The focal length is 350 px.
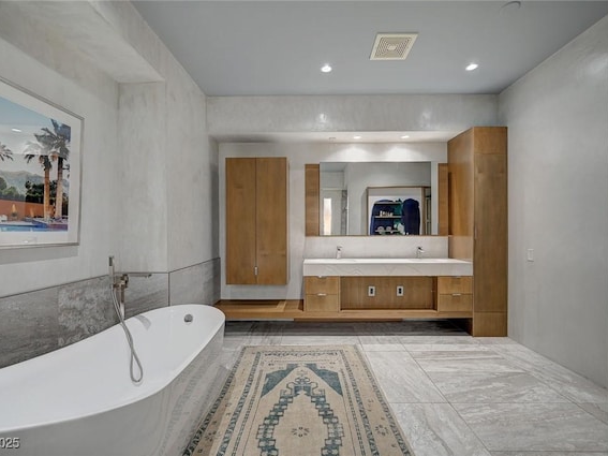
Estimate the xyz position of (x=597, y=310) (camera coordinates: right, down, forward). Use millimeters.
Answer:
(2255, 634, 2728)

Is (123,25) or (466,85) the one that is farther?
(466,85)

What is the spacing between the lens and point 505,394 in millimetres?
2640

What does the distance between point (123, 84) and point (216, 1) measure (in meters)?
1.18

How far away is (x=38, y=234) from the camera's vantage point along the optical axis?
211 centimetres

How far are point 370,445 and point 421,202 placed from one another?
10.6 feet

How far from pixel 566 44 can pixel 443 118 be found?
1.30 m

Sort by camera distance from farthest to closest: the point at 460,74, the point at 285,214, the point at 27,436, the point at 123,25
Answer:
the point at 285,214
the point at 460,74
the point at 123,25
the point at 27,436

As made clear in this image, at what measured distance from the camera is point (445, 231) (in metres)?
4.59

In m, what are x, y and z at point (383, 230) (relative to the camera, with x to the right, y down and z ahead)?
(1.03, 0.03, 4.61)

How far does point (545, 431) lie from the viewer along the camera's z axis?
2156mm

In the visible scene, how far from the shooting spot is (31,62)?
82.3 inches

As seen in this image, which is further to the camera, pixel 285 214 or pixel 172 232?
pixel 285 214

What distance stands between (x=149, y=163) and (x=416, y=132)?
9.64 feet

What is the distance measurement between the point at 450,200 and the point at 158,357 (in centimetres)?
377

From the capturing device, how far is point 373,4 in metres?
2.44

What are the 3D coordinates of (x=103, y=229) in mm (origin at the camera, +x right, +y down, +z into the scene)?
(-1595, 8, 2807)

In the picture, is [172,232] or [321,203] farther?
[321,203]

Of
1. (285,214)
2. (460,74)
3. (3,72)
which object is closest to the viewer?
(3,72)

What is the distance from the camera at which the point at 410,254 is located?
15.2 ft

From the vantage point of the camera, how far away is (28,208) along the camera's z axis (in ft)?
6.72

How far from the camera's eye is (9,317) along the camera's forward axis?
190cm

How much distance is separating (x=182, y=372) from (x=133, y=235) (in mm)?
1699
